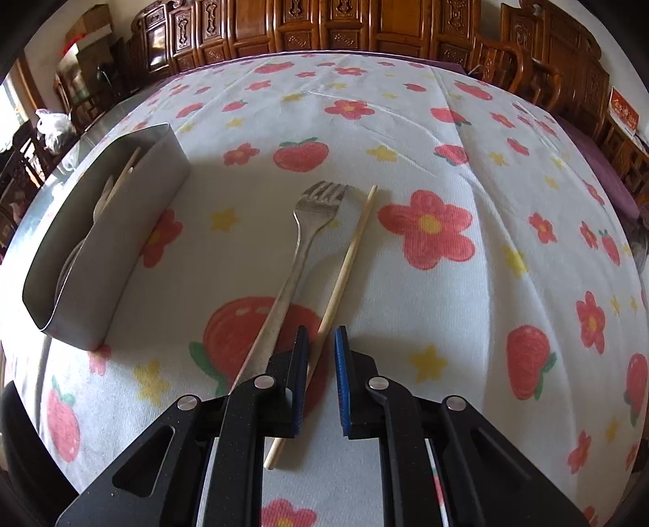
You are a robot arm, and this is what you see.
[request] Point <330, 119> — depth? In cm, please.
[reply] approximately 23.0 centimeters
[request] What is the distance between the camera and point <378, 219>? In cm, please.
[reply] approximately 16.3 centimeters
[request] Need the closer of point <139, 249> and point <424, 362> to the camera.
[reply] point <424, 362>
[request] Find the distance between point <199, 422> and point <378, 219>. In cm, please.
[reply] approximately 15.2 centimeters
[request] How far away from the viewer does point <372, 430> sit? In cm, please.
[reply] approximately 6.7 centimeters
[request] Estimate how far from the lens point <199, 422> is. In cm, please.
[reply] approximately 6.1 centimeters
[request] For this image, is point <510, 206> less than 9.4 centimeters away from the camera?
[reply] no
